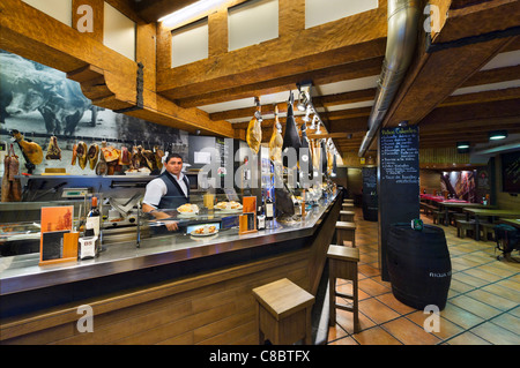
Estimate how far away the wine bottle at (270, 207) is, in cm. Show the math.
Opposite edges: (269, 191), (269, 220)
Real size ≈ 35.9 cm
Size in the image = 220 - 191 = 29 px
Focal length ≈ 210 px
Depth = focal length × real size / size in the image = 210 × 35.9 / 29 = 260.0 cm
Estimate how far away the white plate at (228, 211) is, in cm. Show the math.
Opposite edges: (215, 212), (242, 210)
Real size ≈ 30.2 cm
Size in the image = √((242 - 215)² + (212 - 210)²) = 27 px
Depth = focal length × real size / size in the image = 210 × 30.2 / 27 = 234.9 cm
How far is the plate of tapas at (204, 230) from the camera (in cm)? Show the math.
Opposite edges: (189, 233), (218, 230)
Real size ≈ 29.5 cm
Size in the image = √((218 - 189)² + (233 - 230)²) = 29 px
Depth = focal length × real size / size in the image = 210 × 29.5 / 29 = 213.6 cm
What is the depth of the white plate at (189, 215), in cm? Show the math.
Opposite edges: (178, 214), (198, 214)
Real size ≈ 20.2 cm
Size in the image = 198 - 178 = 20 px
Depth = focal length × real size / size in the image = 210 × 20.2 / 20 = 212.1 cm
